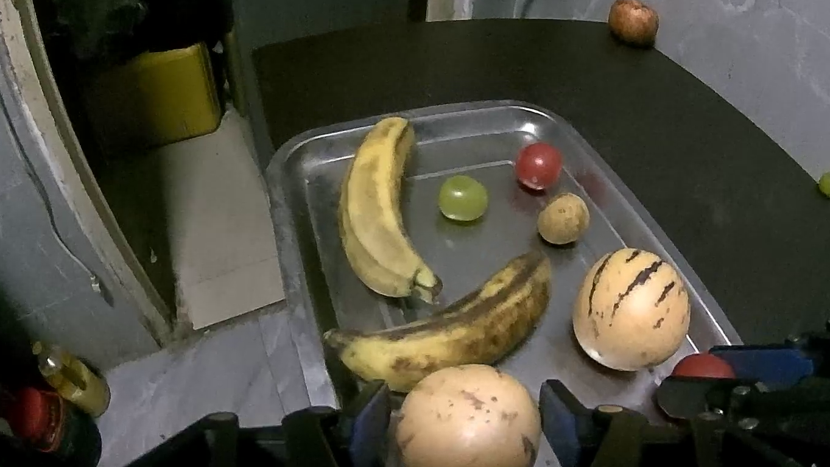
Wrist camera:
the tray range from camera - 31 centimeters
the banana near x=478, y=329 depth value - 18 centimeters
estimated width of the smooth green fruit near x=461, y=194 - 3 centimeters
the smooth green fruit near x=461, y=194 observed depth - 24 centimeters
